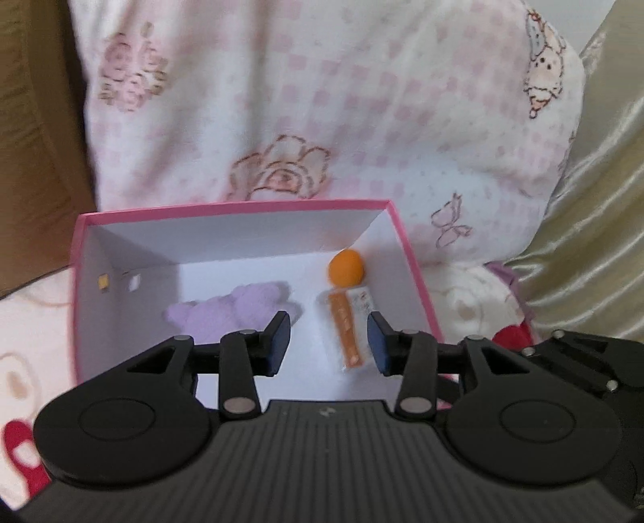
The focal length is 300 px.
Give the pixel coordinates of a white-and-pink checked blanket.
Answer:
[322,100]

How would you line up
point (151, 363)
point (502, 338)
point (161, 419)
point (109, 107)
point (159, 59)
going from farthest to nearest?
point (502, 338), point (109, 107), point (159, 59), point (151, 363), point (161, 419)

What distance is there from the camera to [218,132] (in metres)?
0.222

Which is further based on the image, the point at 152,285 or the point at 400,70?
the point at 152,285

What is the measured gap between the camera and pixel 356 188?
0.300 meters

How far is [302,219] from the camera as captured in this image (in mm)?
280

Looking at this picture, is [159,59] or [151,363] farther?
[159,59]

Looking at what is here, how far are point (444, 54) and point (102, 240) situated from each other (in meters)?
0.348

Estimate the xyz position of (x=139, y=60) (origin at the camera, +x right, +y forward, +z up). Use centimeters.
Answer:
(-13.6, 15.6, 13.6)

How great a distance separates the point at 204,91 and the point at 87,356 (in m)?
0.219

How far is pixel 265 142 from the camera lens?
0.803 feet

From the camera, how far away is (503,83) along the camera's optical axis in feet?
0.807

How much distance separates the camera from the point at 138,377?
6.3 cm

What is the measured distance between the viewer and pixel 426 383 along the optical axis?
0.215ft

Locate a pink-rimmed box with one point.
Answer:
[237,210]

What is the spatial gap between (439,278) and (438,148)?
0.622 ft

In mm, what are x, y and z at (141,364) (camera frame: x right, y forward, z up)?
(-53, 70, -34)

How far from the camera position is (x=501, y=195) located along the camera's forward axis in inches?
13.61

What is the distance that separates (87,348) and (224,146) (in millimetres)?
197
